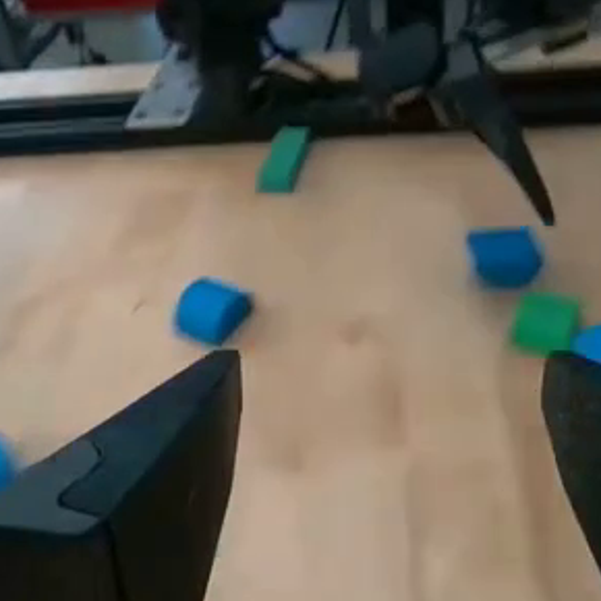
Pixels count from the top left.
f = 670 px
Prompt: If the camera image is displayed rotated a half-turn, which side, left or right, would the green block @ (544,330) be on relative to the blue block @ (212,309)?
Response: Left

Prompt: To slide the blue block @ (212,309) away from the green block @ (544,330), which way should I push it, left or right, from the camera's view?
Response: Left

